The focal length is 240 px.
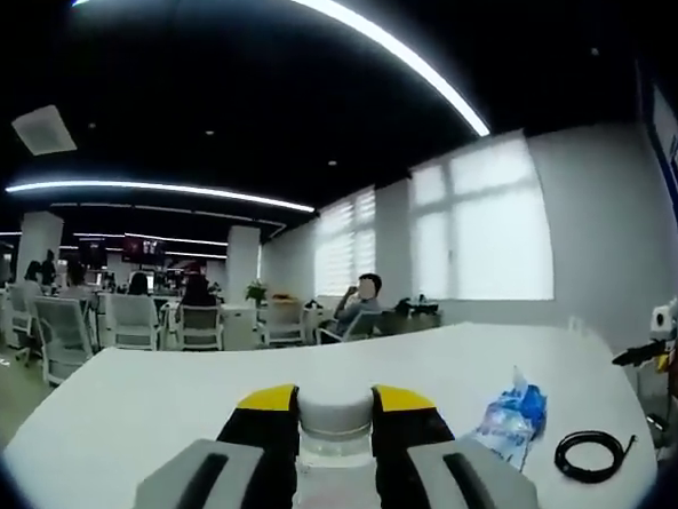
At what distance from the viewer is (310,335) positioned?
122.81 inches

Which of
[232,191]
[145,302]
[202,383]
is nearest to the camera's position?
[202,383]

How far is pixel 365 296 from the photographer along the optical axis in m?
2.70

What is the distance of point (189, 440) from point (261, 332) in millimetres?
3045

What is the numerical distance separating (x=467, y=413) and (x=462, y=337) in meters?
0.86

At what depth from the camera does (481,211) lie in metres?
2.28

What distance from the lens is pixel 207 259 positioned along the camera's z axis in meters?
4.77

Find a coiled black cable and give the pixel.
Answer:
[591,454]

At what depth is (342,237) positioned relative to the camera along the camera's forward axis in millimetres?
4366

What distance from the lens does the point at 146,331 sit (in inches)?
71.91

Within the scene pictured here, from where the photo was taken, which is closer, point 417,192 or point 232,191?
point 417,192

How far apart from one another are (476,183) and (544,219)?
3.020 feet

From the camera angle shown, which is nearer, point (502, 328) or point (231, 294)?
point (502, 328)

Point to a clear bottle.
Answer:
(335, 443)

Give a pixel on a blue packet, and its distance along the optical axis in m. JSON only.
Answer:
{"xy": [509, 420], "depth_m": 0.243}

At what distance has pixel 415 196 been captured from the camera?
3.13 m

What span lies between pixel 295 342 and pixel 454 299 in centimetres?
206.1

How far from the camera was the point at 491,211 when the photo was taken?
7.144 ft

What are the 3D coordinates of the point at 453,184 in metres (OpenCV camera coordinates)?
(1.373, -0.868, 2.622)

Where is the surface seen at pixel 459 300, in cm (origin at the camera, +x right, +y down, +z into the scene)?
(131.4, 48.0, 238.6)
